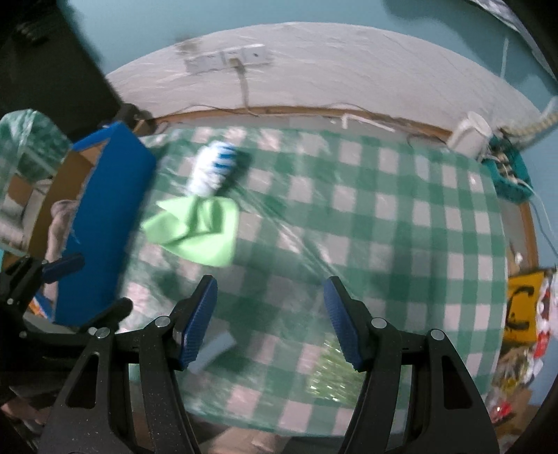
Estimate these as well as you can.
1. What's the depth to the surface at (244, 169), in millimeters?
301 mm
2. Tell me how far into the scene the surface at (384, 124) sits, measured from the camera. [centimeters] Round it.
73 cm
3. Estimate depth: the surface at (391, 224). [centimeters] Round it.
25 cm
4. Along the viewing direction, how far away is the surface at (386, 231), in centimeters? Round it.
25 cm
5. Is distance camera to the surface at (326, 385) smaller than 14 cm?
no
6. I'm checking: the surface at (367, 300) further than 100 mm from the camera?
yes
